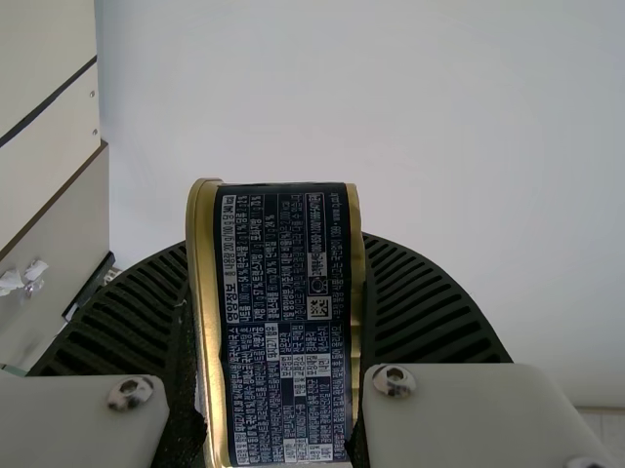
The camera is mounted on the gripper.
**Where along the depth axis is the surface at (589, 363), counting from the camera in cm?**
91.3 centimetres

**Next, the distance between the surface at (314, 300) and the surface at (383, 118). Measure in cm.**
60.1 centimetres

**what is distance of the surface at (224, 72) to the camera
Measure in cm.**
66.3 centimetres

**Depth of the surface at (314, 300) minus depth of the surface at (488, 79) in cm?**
-46.0 centimetres

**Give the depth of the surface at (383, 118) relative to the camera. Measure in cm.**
65.5 centimetres

